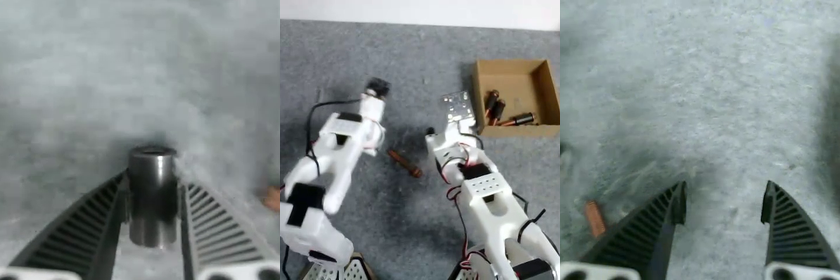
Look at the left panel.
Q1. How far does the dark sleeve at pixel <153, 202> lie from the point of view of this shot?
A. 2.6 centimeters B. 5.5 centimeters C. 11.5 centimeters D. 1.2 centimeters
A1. C

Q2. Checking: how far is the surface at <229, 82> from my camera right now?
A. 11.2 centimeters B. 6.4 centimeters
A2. A

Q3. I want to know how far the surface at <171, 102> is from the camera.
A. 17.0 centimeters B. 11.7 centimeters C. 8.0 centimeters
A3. B

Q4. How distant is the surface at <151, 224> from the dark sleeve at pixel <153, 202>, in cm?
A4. 0.8 centimeters

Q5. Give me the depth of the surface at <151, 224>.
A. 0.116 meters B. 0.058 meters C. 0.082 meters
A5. A

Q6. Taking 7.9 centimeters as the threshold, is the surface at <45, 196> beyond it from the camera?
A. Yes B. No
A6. A

